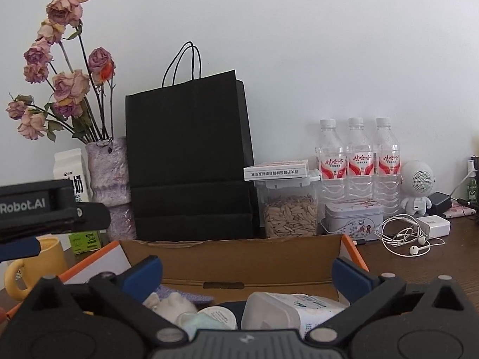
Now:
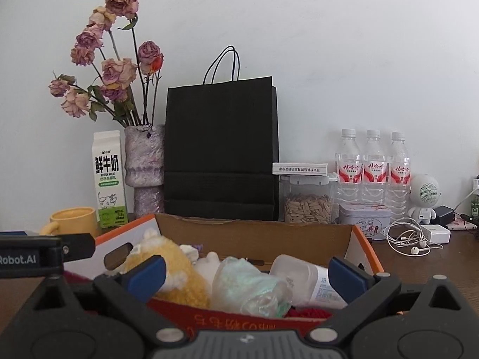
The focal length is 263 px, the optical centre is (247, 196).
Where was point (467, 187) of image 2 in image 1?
[462, 169]
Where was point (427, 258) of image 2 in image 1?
[427, 257]
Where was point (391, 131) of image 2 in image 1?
[375, 117]
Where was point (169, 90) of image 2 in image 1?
[127, 98]
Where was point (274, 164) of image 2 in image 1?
[245, 170]
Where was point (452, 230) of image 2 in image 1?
[451, 219]
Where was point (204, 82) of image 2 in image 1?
[163, 85]
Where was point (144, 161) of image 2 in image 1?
[108, 178]
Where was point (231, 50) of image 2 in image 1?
[189, 47]
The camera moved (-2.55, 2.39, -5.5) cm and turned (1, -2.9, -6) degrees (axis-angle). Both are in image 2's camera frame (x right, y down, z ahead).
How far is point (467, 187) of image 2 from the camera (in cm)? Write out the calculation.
Match in image 1: (462, 169)
Lens distortion: too large to triangulate
Depth by eye ≈ 52.3 cm
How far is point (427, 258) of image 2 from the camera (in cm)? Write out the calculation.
Match in image 1: (427, 257)
Lens distortion: too large to triangulate
Depth by eye ≈ 37.0 cm
